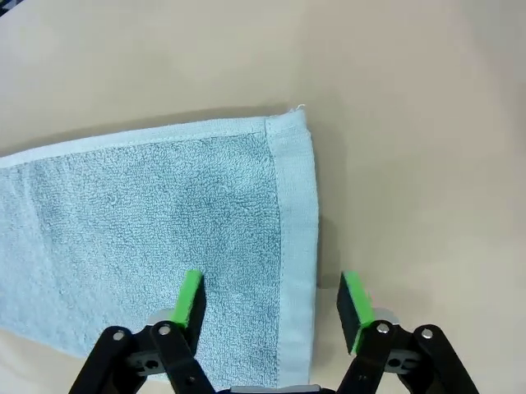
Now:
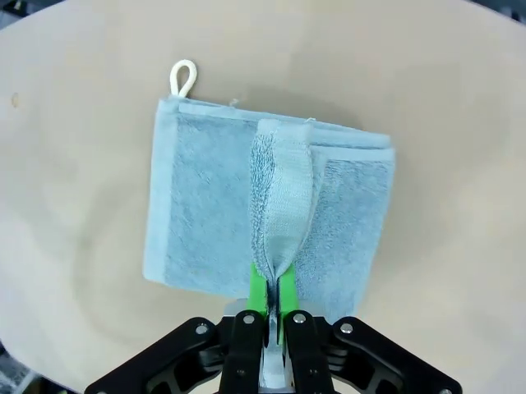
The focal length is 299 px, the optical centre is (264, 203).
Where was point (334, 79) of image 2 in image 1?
[43, 124]
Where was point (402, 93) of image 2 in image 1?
[110, 116]
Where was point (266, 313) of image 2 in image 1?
on the gripper
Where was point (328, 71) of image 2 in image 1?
[38, 117]
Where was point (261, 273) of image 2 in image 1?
moved
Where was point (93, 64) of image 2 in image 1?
out of view
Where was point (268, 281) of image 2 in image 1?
moved
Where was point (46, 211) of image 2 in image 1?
out of view
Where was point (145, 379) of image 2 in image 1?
on the gripper
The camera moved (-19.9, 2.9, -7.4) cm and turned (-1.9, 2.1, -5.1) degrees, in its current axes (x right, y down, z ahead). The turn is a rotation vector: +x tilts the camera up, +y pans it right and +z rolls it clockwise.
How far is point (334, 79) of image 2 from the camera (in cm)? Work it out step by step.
Match in image 1: (43, 124)
Lens distortion: too large to triangulate
Depth by eye ≈ 21.8 cm
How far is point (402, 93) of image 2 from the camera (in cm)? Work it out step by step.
Match in image 1: (110, 116)
Lens distortion: too large to triangulate
Depth by eye ≈ 21.5 cm
